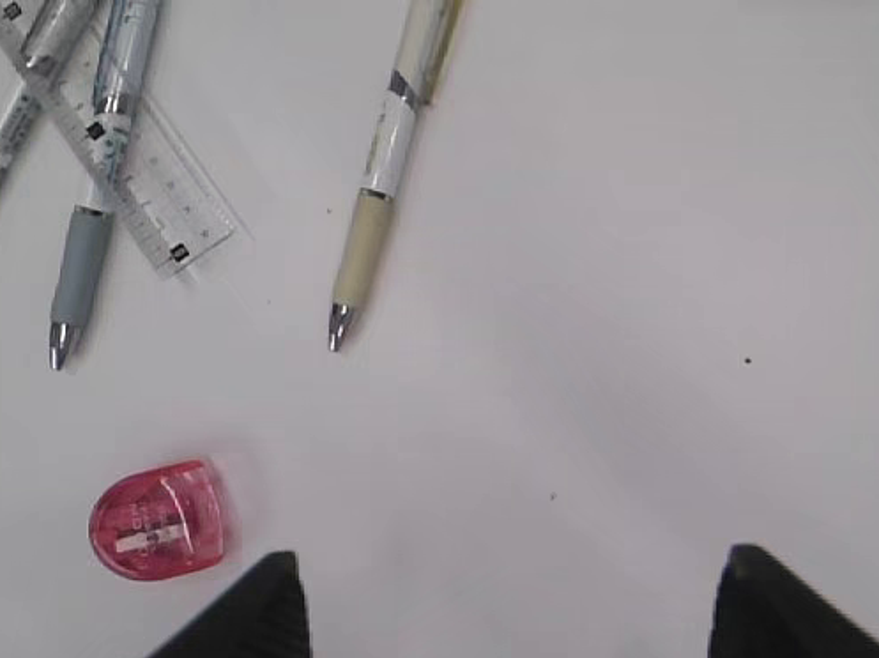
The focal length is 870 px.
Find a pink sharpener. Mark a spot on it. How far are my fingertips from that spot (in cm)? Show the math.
Where the fingertips would meet: pixel (506, 574), depth ~ 12.1 cm
Pink sharpener: pixel (158, 520), depth ~ 28.8 cm
Ahead = object depth - fingertip depth = 28.8 - 12.1 = 16.7 cm
Right of the fingertips ~ -11.7 cm
Down from the fingertips ~ 1.7 cm
Distance = sqrt(ahead**2 + right**2 + down**2) = sqrt(16.7**2 + (-11.7)**2 + 1.7**2) = 20.5 cm
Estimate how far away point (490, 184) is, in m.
0.296
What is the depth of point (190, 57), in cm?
30.0
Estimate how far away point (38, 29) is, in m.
0.294
